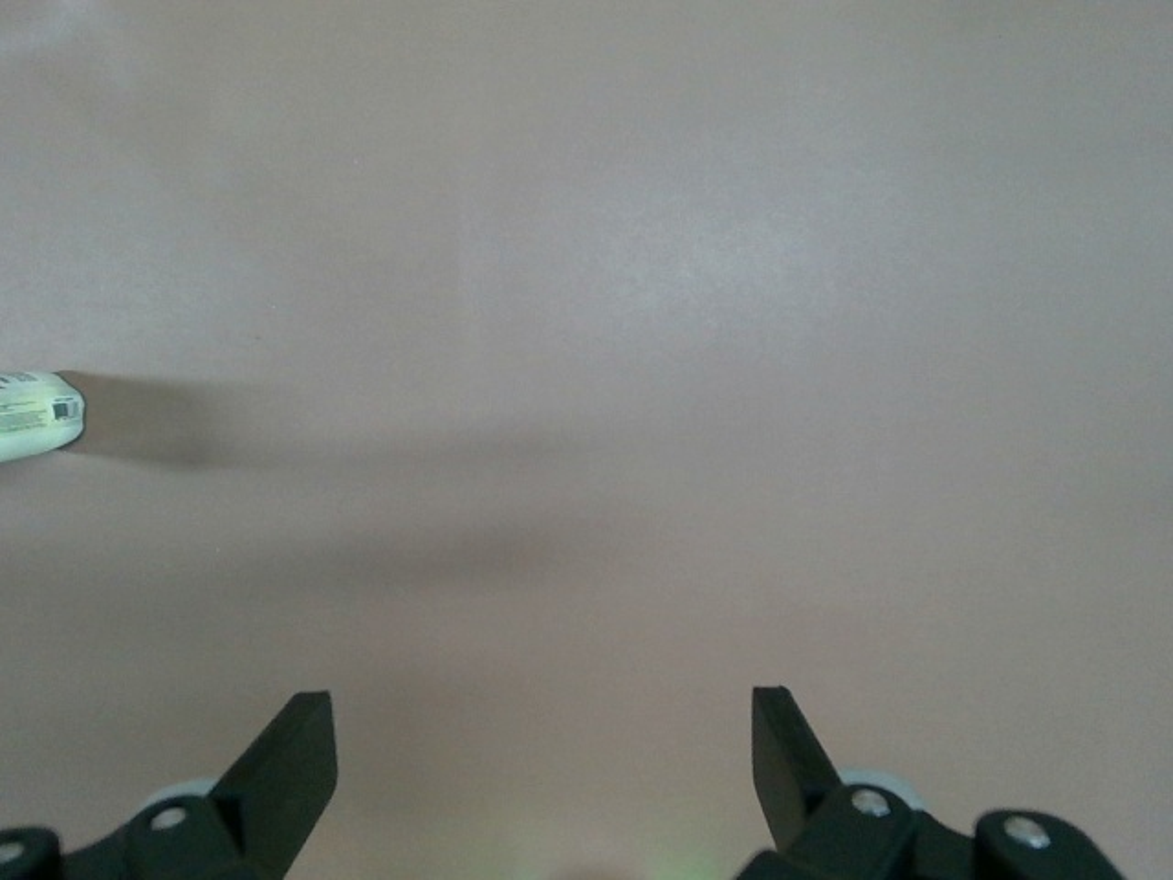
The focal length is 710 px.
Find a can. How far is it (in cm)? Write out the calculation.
Location: (37, 413)
Endpoints: (43, 373), (43, 451)
Apparent size = 451 - 373 = 78 px
True size ≈ 7.0 cm
Depth = focal length * true size / apparent size = 710 * 7.0 / 78 = 63.7 cm
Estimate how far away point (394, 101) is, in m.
0.606
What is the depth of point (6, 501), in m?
0.668
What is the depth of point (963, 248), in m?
0.617
